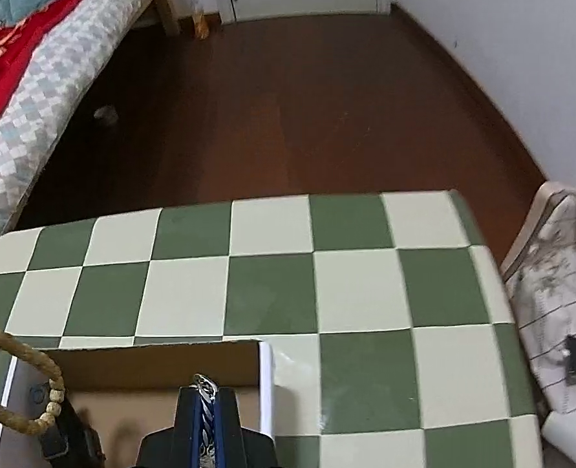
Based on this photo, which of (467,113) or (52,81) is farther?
(467,113)

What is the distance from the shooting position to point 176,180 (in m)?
1.100

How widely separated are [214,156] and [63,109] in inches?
21.21

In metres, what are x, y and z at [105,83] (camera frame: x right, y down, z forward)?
(-0.792, -0.724, 1.610)

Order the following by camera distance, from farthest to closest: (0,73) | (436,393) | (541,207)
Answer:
1. (0,73)
2. (541,207)
3. (436,393)

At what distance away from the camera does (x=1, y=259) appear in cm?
37.2

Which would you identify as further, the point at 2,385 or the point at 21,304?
the point at 21,304

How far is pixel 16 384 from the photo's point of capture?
0.681ft

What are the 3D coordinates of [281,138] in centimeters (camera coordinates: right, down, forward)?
(-1.2, -29.4, 120.3)

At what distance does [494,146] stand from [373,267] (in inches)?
43.08

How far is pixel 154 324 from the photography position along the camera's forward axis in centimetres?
30.9

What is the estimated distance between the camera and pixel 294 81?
1.441m

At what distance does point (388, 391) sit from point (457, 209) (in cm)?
20.5

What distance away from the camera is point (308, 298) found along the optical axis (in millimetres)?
320

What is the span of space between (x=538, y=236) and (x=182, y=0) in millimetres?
1978

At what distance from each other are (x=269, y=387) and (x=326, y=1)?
7.204ft

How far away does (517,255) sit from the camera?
0.638 m

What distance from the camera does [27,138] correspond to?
56.5cm

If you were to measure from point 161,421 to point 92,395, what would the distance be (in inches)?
2.50

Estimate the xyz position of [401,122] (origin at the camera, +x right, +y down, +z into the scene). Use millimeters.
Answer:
(382, -370, 1244)

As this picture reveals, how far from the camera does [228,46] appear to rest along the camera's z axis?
1.730 m

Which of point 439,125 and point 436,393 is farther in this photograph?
point 439,125

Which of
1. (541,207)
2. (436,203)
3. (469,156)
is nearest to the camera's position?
(436,203)
